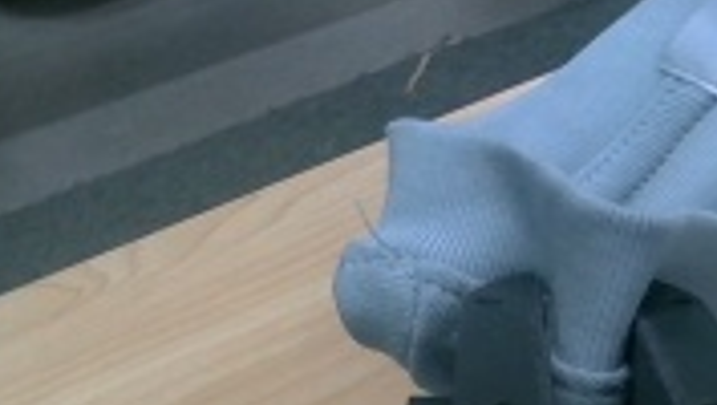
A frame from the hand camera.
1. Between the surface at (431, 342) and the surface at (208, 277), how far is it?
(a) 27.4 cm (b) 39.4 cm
(a) 27.4 cm
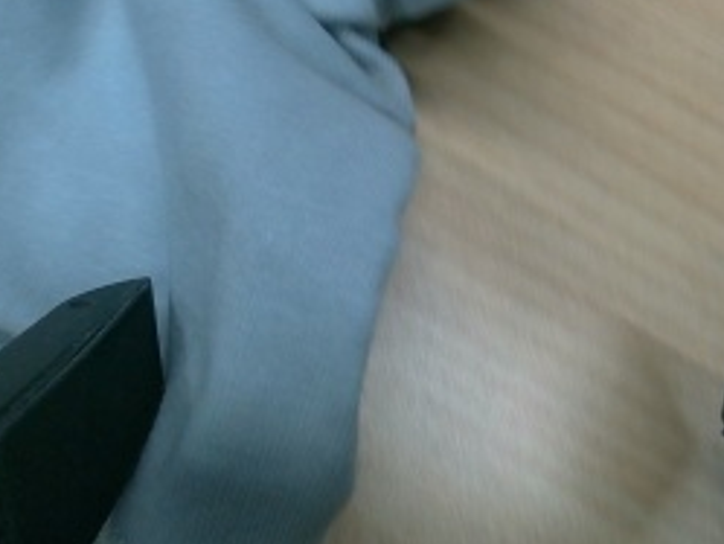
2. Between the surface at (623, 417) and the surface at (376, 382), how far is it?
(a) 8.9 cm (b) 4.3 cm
(b) 4.3 cm
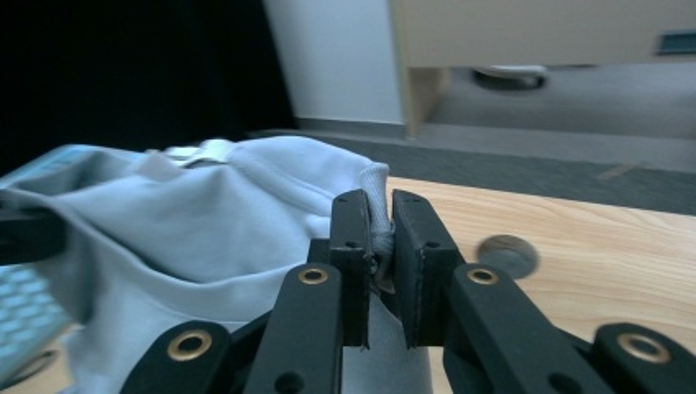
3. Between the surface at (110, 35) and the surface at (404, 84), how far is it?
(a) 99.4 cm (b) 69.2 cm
(a) 99.4 cm
